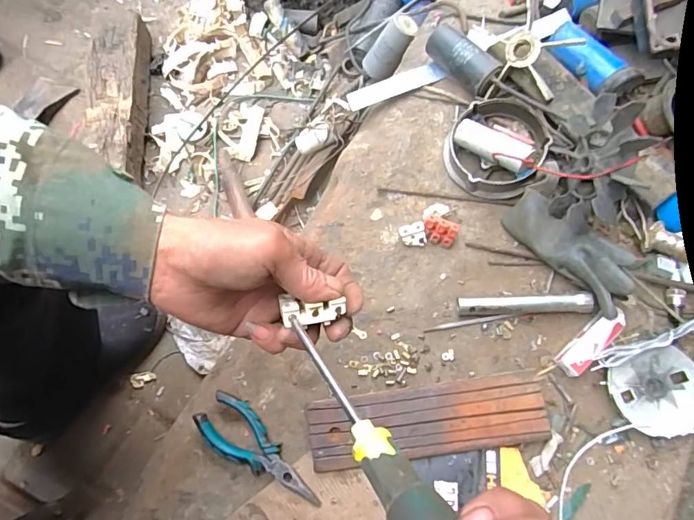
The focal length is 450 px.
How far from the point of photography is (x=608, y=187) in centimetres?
48.2

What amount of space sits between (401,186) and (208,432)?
383 millimetres

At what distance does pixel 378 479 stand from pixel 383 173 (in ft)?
1.545

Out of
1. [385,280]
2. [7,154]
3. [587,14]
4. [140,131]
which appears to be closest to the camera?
[7,154]

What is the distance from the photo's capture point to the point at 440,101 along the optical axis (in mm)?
643

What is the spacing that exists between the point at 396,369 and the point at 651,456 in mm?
297

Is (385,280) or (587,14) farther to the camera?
(587,14)

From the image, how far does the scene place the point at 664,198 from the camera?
54.2 centimetres

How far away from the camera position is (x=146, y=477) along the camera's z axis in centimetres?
52.5

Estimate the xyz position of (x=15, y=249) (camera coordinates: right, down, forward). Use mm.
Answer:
(-190, -6, 260)

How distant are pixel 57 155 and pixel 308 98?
0.625 m

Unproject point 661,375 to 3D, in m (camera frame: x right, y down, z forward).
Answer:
(0.360, 0.133, 0.518)

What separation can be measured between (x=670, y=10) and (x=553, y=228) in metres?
0.341

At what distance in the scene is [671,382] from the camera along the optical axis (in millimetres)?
516

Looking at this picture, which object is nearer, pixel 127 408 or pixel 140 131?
pixel 127 408

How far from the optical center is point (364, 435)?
0.221 m

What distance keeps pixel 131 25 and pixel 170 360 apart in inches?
24.01

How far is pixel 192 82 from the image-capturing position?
855 millimetres

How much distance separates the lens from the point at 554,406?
52.0 centimetres

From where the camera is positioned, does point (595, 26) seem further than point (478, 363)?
Yes

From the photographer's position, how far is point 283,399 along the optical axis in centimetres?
53.3

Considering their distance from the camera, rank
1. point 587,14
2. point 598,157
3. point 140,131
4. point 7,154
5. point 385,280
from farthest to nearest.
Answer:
1. point 140,131
2. point 587,14
3. point 385,280
4. point 598,157
5. point 7,154

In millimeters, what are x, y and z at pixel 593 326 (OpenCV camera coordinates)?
(288, 78, 530)
